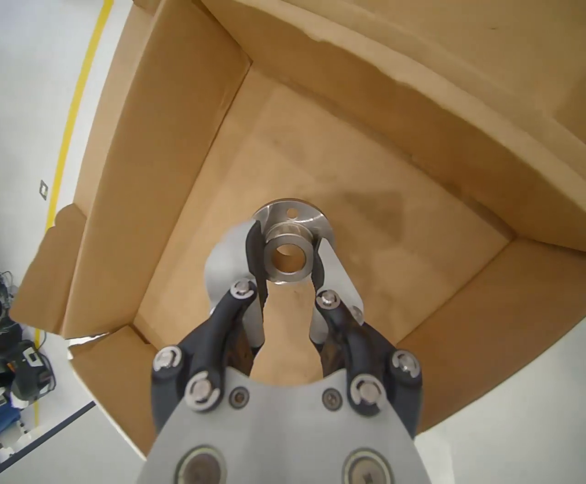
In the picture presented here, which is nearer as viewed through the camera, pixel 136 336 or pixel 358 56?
pixel 358 56

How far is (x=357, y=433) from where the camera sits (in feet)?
0.171

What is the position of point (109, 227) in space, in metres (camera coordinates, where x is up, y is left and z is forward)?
(0.014, 0.139, 0.167)

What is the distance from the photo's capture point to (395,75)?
0.072 m

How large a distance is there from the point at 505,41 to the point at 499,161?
100 mm

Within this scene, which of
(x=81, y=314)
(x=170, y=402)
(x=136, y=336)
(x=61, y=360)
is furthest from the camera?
(x=61, y=360)

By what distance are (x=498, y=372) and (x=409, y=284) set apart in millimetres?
66

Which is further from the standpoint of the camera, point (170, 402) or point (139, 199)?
point (139, 199)

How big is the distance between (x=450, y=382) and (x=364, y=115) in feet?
0.457

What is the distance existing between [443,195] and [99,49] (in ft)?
1.706

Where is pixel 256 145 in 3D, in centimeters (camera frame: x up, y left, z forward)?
(7.5, 2.2, 16.3)

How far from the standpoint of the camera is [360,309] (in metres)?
0.087

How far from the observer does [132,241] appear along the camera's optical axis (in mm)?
188

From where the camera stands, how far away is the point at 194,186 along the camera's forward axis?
0.627 feet

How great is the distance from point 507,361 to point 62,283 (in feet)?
1.286

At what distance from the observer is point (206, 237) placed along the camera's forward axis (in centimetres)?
19.5

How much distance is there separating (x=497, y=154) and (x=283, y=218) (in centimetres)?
9.2

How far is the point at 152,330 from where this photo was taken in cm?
24.5

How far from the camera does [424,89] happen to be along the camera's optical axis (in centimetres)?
7.0

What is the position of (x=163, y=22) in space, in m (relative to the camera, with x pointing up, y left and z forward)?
(0.120, 0.066, 0.107)

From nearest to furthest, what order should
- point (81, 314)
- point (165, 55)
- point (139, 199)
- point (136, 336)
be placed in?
1. point (165, 55)
2. point (139, 199)
3. point (81, 314)
4. point (136, 336)

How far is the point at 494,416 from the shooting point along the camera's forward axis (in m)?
0.135

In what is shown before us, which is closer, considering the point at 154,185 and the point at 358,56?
the point at 358,56
